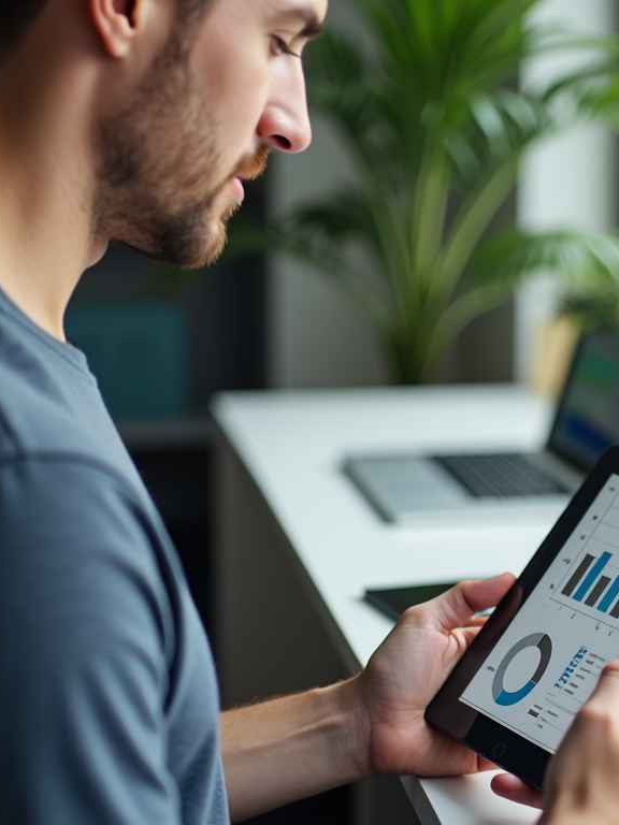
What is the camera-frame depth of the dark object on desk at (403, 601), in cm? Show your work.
Opposite edges: (364, 592), (455, 585)
True size across the line of sight ≈ 9.1 cm
Apparent size = √((455 - 364)² + (592 - 585)²) = 91 px
Focal length ≈ 1210 px
Depth = focal length × true size / apparent size = 1210 × 9.1 / 91 = 121.0 cm
